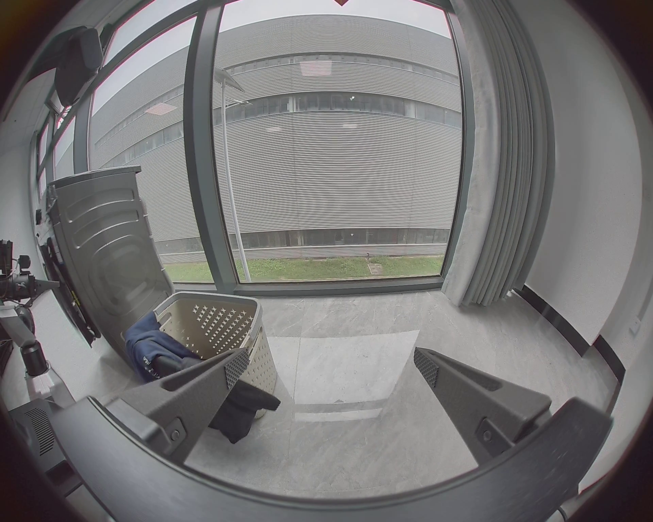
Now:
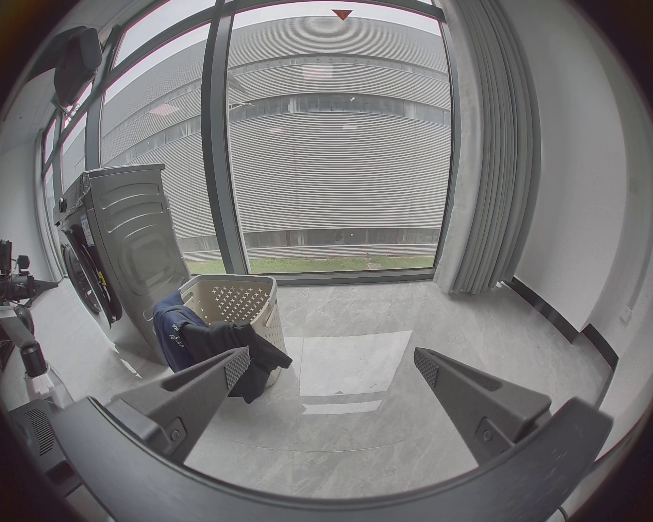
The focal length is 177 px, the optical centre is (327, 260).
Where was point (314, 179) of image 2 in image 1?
[309, 179]
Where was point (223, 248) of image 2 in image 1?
[209, 253]
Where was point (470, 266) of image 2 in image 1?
[483, 276]
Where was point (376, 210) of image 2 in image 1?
[380, 213]
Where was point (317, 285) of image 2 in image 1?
[314, 296]
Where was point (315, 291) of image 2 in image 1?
[312, 303]
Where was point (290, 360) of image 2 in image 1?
[277, 402]
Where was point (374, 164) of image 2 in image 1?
[378, 162]
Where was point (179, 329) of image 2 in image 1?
[151, 362]
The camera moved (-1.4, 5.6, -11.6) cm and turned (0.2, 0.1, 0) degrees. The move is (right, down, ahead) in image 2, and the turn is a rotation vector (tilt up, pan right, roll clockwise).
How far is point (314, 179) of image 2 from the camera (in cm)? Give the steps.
Match in image 1: (309, 179)
Lens distortion: small
With the camera's turn undone = (309, 179) rotated by (-0.2, -0.1, 0) degrees = (309, 180)
Shift in x = 309 - 314 = -5 px, too small to triangulate
Depth ≈ 99.8 cm
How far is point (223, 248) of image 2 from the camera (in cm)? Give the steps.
Match in image 1: (209, 253)
Lens distortion: too large to triangulate
Depth ≈ 99.1 cm
